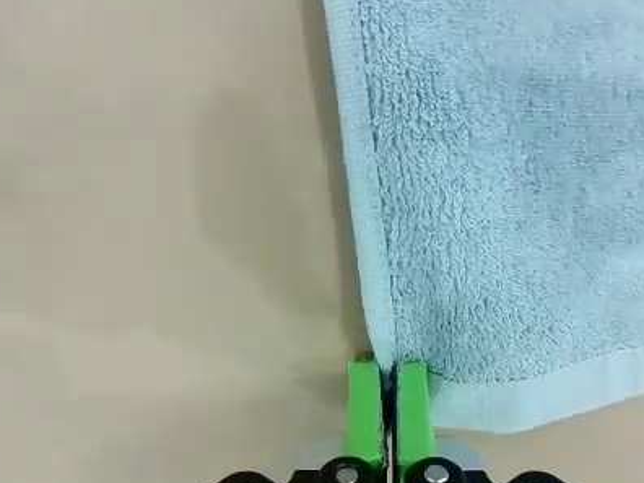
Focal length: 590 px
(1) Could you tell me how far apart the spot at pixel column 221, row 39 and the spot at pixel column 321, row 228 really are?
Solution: ~51 mm.
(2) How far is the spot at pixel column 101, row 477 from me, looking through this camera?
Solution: ~170 mm.
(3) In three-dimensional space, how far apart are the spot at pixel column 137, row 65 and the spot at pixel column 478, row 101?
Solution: ~81 mm.
